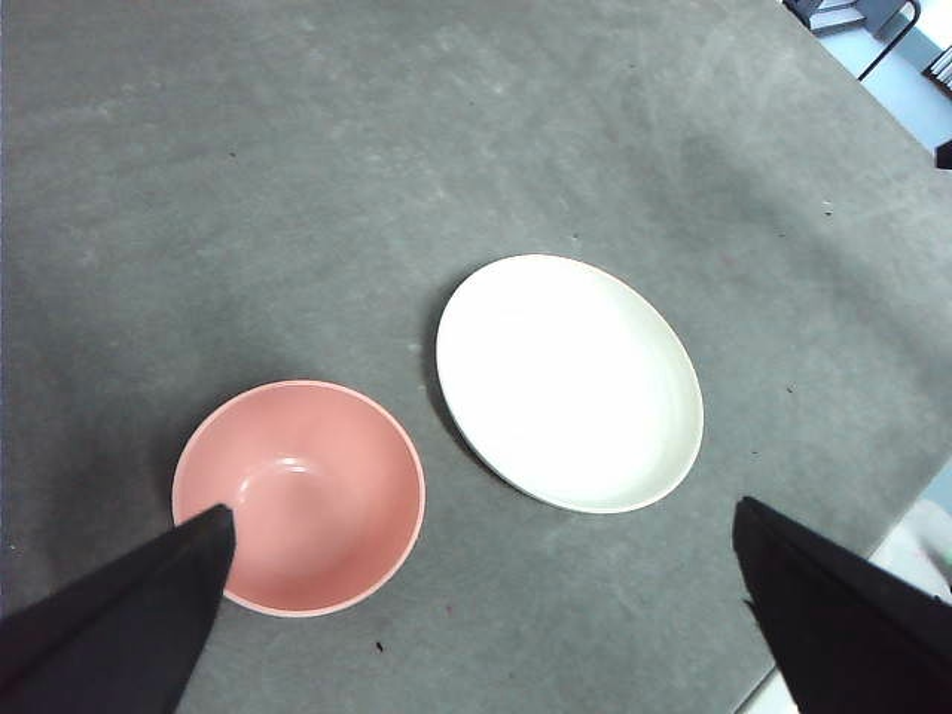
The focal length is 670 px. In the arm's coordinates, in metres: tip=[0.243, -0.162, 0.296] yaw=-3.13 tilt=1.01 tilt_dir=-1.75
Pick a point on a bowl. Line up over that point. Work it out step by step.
Bowl: at (299, 496)
Spot straight below the gripper: below the picture
Gap right in the picture ≈ -0.035 m
Gap up in the picture ≈ 0.114 m
Picture right, in the arm's axes = (cos(yaw), sin(yaw)) = (cos(-3.13), sin(-3.13)) = (-1.000, -0.012)
Picture up, in the arm's axes = (-sin(yaw), cos(yaw)) = (0.012, -1.000)
Move = gap right * picture right + gap up * picture up = -0.035 * (-1.000, -0.012) + 0.114 * (0.012, -1.000) = (0.036, -0.114) m
Goal = tip + move = (0.243, -0.162) + (0.036, -0.114) = (0.279, -0.276) m
Length of the move = sqrt(0.036^2 + (-0.114)^2) = 0.120 m
Lined up to begin with (within 0.02 m)? 0.120 >= 0.02, so no
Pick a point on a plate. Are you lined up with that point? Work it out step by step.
Plate: at (568, 381)
Spot straight below the gripper: below the picture
Gap right in the picture ≈ 0.141 m
Gap up in the picture ≈ 0.227 m
Picture right, in the arm's axes = (cos(yaw), sin(yaw)) = (cos(-3.13), sin(-3.13)) = (-1.000, -0.012)
Picture up, in the arm's axes = (-sin(yaw), cos(yaw)) = (0.012, -1.000)
Move = gap right * picture right + gap up * picture up = 0.141 * (-1.000, -0.012) + 0.227 * (0.012, -1.000) = (-0.138, -0.229) m
Goal = tip + move = (0.243, -0.162) + (-0.138, -0.229) = (0.105, -0.391) m
Length of the move = sqrt((-0.138)^2 + (-0.229)^2) = 0.267 m
Lined up (within 0.02 m)? 0.267 >= 0.02, so no
